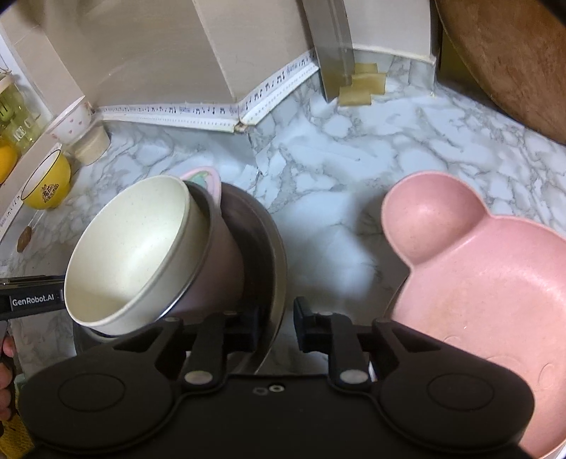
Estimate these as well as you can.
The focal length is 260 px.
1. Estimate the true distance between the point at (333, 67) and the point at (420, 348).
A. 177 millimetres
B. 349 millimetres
B
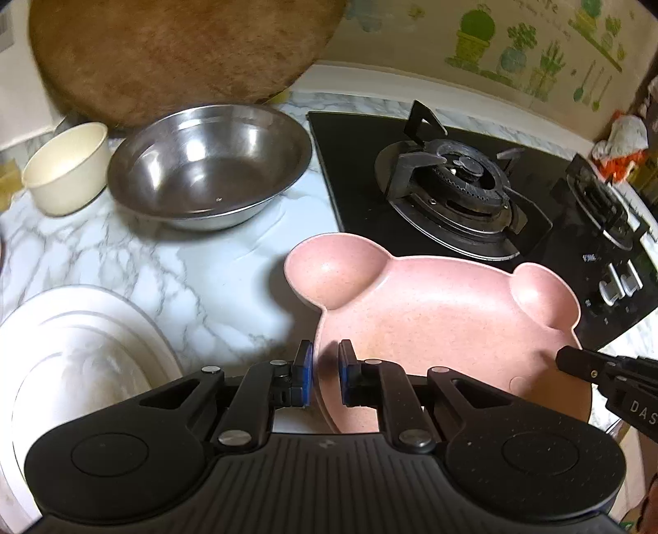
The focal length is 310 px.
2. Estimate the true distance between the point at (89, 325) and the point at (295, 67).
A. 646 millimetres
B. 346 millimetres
B
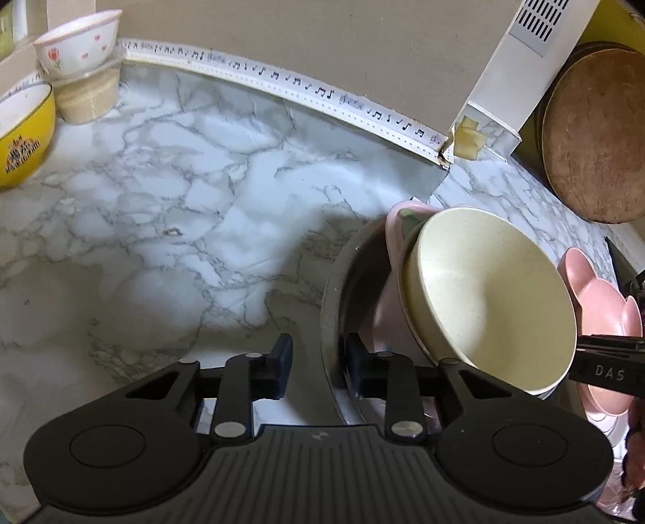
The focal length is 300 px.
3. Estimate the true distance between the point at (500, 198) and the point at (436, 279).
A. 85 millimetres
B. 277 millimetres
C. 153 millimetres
B
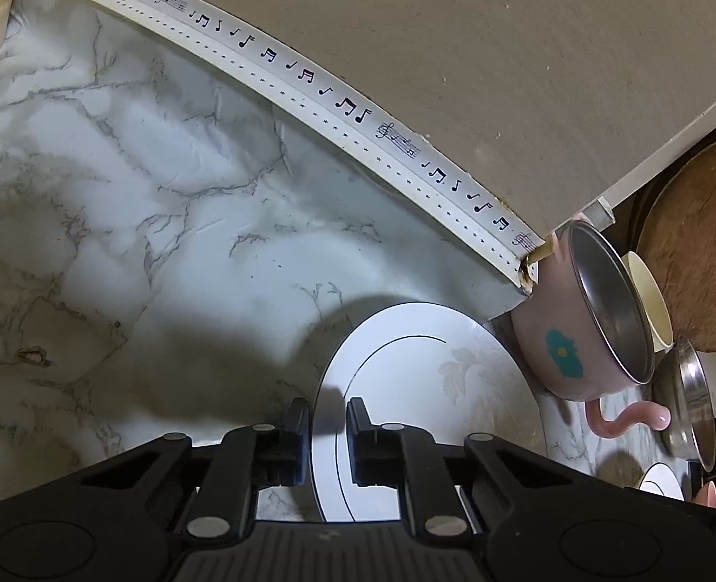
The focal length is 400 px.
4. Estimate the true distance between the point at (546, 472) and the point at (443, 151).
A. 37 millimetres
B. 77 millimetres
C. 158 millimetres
C
